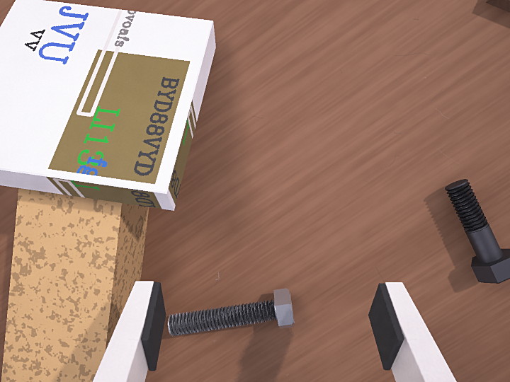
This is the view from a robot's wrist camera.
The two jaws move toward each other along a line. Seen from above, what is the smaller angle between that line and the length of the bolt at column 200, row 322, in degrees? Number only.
11
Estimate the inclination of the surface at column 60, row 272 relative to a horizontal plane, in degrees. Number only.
0
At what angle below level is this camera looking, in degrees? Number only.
85
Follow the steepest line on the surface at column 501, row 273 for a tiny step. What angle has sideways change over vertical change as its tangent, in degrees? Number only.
90
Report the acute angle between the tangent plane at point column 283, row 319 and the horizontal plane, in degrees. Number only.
0
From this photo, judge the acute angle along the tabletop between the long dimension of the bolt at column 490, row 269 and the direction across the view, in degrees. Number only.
64
